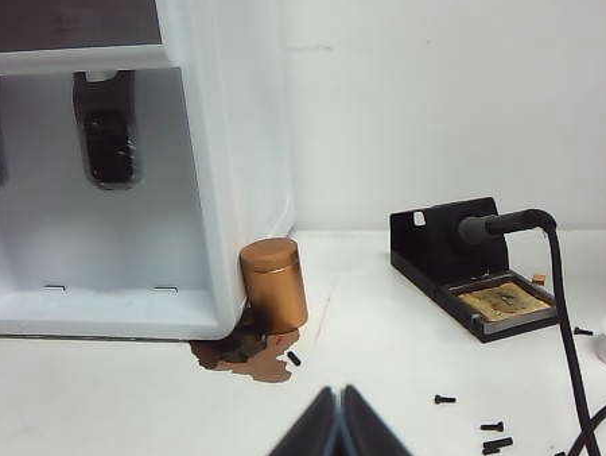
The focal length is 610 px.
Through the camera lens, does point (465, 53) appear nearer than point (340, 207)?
Yes

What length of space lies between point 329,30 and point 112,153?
0.976ft

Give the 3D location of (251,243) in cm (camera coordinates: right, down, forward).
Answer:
(-4.4, 1.3, 51.8)

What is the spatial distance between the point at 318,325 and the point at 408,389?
111 mm

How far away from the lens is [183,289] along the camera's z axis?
0.54 m

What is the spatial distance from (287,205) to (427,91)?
0.19m

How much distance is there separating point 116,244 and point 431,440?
306mm

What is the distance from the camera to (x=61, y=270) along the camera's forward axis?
554 mm

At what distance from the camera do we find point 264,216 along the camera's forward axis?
581 mm

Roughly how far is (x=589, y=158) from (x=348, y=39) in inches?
11.31

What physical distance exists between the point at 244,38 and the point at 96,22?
146 millimetres

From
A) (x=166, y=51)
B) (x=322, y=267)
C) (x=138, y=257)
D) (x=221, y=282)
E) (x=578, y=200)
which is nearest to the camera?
(x=166, y=51)

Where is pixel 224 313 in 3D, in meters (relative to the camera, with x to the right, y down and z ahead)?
(-0.062, 0.068, 0.487)

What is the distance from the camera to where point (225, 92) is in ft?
1.55

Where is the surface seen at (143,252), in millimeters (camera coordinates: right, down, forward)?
(-135, 21, 527)

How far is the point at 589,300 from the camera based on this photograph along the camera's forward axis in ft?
1.73

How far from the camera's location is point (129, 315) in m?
0.51

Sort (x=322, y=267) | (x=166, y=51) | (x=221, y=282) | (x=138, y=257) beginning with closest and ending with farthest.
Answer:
1. (x=166, y=51)
2. (x=221, y=282)
3. (x=138, y=257)
4. (x=322, y=267)

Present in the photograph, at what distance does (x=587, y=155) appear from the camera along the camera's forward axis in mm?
650

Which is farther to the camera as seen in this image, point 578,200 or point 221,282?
point 578,200

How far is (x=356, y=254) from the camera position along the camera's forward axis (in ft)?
2.12

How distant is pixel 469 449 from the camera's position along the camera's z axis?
0.36 m
